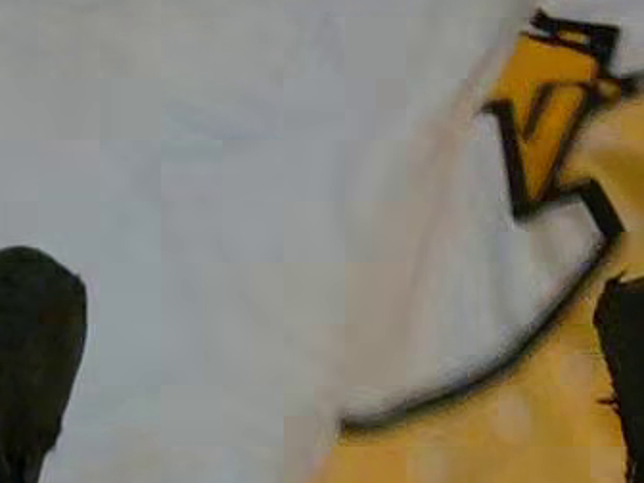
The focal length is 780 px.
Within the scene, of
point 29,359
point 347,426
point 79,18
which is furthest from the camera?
point 79,18

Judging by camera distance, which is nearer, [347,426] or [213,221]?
[347,426]

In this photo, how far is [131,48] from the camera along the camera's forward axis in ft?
1.04

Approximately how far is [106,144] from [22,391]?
0.22 meters

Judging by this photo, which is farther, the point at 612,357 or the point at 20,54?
the point at 20,54

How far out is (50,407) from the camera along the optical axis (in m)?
0.09

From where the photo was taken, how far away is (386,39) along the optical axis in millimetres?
320

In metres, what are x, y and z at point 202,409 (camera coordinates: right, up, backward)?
(-0.034, -0.047, -0.218)

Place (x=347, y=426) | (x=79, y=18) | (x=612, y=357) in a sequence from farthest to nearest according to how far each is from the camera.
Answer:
(x=79, y=18) > (x=347, y=426) > (x=612, y=357)

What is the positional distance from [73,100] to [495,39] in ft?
0.56

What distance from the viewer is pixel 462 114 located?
29.1 cm

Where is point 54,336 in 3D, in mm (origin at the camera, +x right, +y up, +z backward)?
(-31, -11, -89)

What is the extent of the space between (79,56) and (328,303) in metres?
0.16

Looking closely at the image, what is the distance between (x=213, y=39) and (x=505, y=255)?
0.17 meters

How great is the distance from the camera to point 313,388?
0.22m

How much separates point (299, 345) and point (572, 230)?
0.273 ft

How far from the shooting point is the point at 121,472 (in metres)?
0.21

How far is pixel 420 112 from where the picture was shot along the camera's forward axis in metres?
0.29

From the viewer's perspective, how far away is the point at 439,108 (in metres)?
0.29

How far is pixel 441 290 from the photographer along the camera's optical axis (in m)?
0.22

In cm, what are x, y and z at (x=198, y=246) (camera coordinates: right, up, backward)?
(-4.1, -0.2, -25.3)

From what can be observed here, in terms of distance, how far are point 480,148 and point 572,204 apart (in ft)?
0.12
